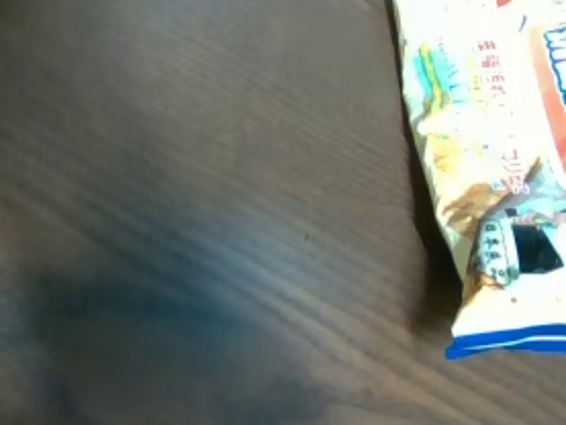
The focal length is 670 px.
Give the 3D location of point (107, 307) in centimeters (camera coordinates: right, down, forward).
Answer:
(-5.8, 3.1, 21.1)

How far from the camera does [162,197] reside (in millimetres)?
237

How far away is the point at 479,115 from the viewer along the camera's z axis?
0.288m

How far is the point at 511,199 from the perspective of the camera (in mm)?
256

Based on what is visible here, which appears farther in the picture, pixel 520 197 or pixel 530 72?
pixel 530 72

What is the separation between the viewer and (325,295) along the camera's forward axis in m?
0.253

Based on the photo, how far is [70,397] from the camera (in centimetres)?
19.4

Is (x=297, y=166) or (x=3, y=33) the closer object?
(x=3, y=33)

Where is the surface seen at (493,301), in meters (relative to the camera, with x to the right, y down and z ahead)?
(0.067, 0.030, 0.235)

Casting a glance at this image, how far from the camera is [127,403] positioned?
202mm

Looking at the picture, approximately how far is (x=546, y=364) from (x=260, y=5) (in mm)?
192

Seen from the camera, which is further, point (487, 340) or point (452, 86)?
point (452, 86)

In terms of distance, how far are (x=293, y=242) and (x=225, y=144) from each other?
0.151ft

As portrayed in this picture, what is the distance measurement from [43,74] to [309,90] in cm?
11.3

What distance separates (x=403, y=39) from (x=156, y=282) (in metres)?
0.173

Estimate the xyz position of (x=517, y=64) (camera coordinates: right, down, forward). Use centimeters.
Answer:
(9.4, -6.1, 30.0)

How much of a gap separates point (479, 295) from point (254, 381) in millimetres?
79

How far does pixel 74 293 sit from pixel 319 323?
0.090 m

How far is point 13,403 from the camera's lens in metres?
0.185

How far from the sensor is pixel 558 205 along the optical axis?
247 millimetres

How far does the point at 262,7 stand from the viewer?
0.300 m
